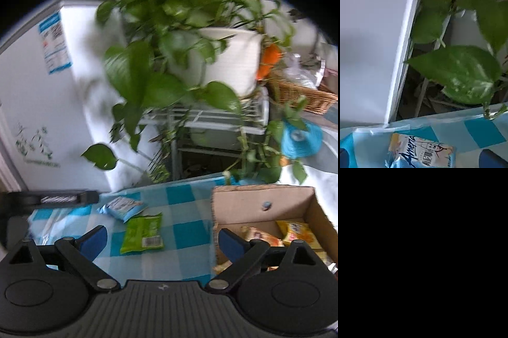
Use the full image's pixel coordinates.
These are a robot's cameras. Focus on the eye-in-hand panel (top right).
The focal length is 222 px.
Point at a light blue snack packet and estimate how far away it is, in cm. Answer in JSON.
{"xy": [421, 162], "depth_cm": 23.2}
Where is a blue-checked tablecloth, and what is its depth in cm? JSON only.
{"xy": [476, 134], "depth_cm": 31.9}
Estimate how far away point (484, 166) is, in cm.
12.8
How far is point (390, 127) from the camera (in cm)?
28.8
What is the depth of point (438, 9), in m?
0.241
